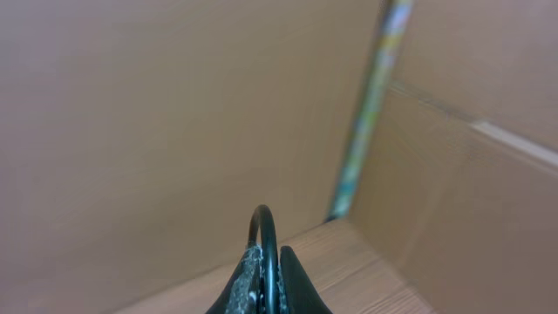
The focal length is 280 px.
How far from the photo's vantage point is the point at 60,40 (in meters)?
0.341

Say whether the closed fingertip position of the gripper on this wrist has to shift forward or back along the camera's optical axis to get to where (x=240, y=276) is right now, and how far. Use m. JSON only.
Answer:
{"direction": "back", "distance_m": 0.024}

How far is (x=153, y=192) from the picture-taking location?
51.1cm

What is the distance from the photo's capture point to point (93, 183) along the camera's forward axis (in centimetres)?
44.8

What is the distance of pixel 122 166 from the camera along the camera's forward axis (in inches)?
18.04

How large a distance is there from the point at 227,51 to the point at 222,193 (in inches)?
11.26

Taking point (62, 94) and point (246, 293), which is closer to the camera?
point (246, 293)

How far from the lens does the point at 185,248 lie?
61.9 cm

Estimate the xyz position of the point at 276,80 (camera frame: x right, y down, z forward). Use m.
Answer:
(0.001, -0.137, 0.516)

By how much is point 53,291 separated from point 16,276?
72mm

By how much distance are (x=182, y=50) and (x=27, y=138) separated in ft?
0.785

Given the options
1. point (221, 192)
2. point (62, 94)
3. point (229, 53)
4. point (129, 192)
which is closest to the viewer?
point (62, 94)

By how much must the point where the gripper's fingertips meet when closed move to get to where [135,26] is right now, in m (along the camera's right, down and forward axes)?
(-0.186, -0.205, 0.275)

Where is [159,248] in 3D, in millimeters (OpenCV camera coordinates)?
(-242, 192, 584)

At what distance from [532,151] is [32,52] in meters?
0.700

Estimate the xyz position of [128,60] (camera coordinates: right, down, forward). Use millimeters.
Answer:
(-203, -131, 386)

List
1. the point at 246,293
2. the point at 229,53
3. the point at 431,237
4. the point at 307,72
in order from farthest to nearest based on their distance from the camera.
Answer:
1. the point at 431,237
2. the point at 307,72
3. the point at 229,53
4. the point at 246,293

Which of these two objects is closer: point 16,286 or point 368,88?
point 16,286

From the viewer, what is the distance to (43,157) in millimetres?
395

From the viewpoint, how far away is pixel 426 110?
0.564 meters

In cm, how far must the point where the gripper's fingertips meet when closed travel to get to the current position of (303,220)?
71.6

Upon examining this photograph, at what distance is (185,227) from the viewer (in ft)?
1.930

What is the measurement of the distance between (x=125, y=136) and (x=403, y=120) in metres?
0.546

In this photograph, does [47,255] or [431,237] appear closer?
[47,255]

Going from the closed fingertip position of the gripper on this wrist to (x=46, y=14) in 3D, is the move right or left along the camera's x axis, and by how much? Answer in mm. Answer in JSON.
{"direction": "left", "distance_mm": 266}

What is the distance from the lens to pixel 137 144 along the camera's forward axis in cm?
45.1

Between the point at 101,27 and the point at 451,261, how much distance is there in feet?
2.468
